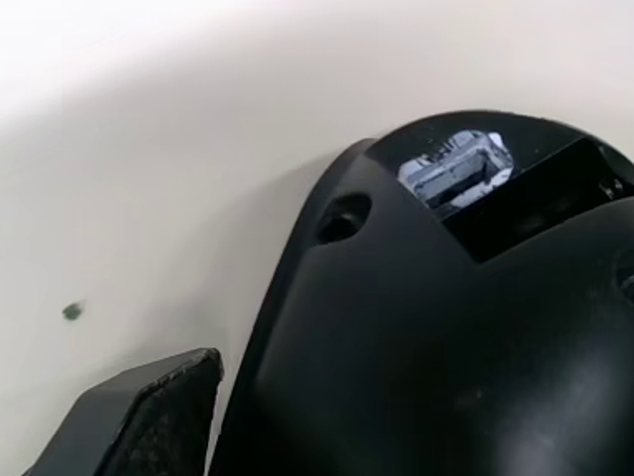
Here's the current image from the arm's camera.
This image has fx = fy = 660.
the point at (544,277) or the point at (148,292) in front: The point at (544,277)
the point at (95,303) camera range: 0.127 m
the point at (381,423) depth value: 0.078 m
